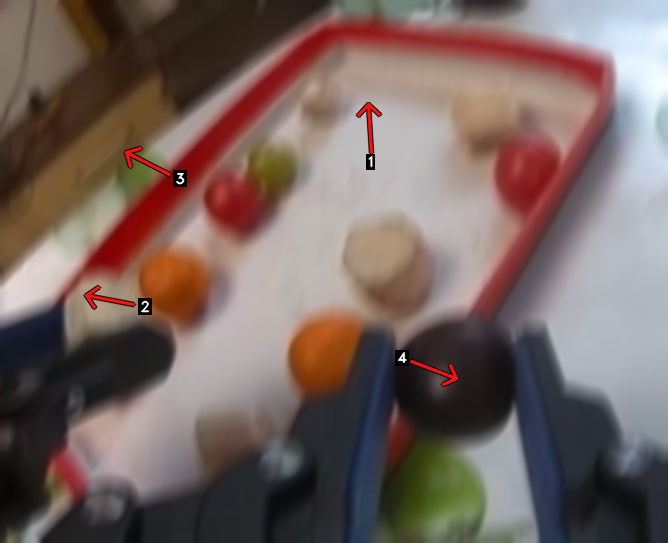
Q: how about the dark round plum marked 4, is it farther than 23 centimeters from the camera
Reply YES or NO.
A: NO
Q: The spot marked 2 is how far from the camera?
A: 18.2 centimeters from the camera.
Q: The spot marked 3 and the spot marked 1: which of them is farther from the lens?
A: Looks like the spot marked 3.
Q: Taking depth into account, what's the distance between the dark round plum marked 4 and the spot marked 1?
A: I'd say 25.5 centimeters.
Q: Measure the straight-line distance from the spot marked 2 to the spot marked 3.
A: Just about 171.3 centimeters.
